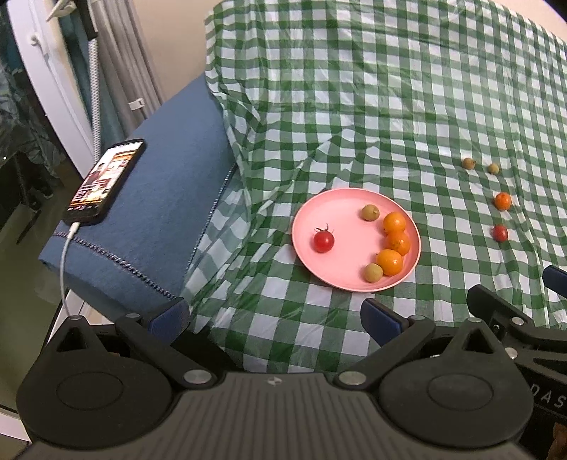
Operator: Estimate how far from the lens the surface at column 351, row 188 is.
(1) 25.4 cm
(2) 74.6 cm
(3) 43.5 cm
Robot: 3
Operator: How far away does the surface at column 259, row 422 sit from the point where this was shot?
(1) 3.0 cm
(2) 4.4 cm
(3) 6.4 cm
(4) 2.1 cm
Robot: 2
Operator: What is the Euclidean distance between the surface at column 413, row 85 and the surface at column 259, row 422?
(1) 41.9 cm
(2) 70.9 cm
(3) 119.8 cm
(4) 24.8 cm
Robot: 2
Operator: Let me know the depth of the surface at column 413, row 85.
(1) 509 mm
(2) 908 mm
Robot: 1
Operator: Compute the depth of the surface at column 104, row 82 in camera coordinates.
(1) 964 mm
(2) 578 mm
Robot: 2
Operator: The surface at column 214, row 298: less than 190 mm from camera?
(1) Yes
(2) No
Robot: 2
